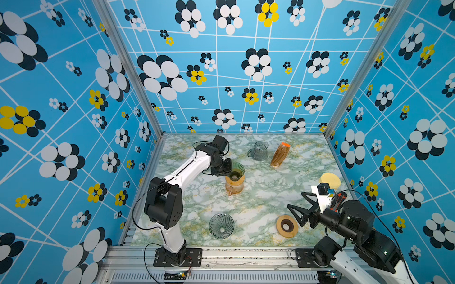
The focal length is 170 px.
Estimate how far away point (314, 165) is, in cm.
106.3
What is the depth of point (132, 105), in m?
0.950
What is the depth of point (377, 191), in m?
0.843
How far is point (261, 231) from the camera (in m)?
0.825
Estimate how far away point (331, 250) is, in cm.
64.6
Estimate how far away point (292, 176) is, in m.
1.009
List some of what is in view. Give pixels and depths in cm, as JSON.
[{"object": "amber glass carafe", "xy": [231, 189], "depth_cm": 95.8}, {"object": "grey glass carafe", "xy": [259, 152], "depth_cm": 103.5}, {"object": "grey glass dripper", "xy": [221, 225], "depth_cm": 82.1}, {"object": "aluminium front rail frame", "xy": [220, 264], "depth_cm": 73.9}]
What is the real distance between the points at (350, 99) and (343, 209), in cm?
79.0
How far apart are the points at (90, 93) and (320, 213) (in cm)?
94.4
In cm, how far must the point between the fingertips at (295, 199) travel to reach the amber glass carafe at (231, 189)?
39.2
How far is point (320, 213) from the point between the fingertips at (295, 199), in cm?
10.3
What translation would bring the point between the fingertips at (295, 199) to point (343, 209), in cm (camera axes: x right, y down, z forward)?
7.2, -2.1, -17.2
